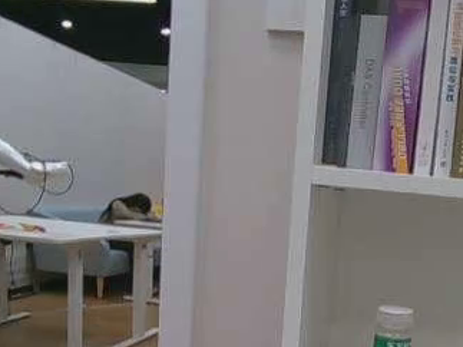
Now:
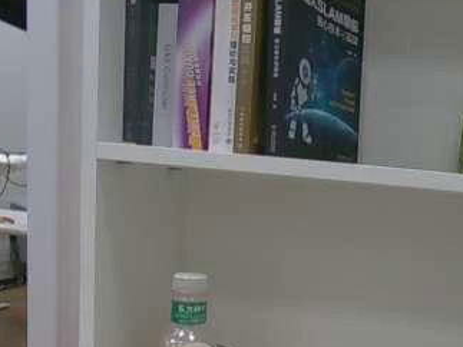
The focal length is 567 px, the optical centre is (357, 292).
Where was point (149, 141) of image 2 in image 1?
[345, 163]
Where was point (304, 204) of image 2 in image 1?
out of view
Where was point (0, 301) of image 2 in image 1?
[21, 310]
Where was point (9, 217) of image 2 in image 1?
[40, 225]
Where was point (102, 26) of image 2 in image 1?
[322, 40]
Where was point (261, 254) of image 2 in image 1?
[421, 279]
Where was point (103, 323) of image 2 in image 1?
out of view
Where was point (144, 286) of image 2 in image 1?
[318, 316]
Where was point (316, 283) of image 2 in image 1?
out of view
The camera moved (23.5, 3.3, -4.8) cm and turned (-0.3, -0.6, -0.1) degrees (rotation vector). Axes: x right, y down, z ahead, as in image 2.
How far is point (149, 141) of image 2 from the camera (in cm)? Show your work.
In image 1: (345, 163)
Lens distortion: small
With the camera's turn undone = (345, 163) rotated by (0.3, 0.6, 0.1) degrees = (351, 160)
Disparity in x = 351 - 149 = 202 px
Pixels from centre = 351 - 357 = -6 px
Depth = (focal length * move right - pixels from centre * move ahead) / disparity = (567 * 23.5 - (-6) * (-4.8)) / 202 = (13324.5 - 28.8) / 202 = 13295.7 / 202 = 65.8 cm
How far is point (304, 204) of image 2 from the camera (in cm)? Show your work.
In image 1: out of view, so can't triangulate
Estimated depth ~ 80.7 cm
